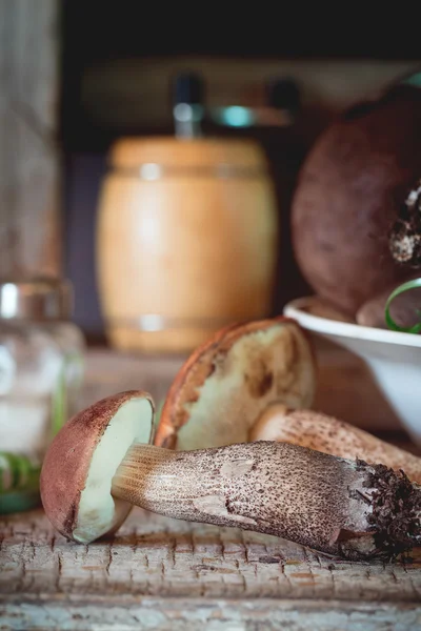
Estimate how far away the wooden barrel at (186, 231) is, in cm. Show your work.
Endpoints: (186, 137), (185, 353)
True size ≈ 11.6 cm
Size in pixels = √((186 - 185)² + (353 - 137)²) = 216 px
Focal length ≈ 1230 px
Depth = focal length · true size / size in pixels = 1230 · 11.6 / 216 = 66.1 cm
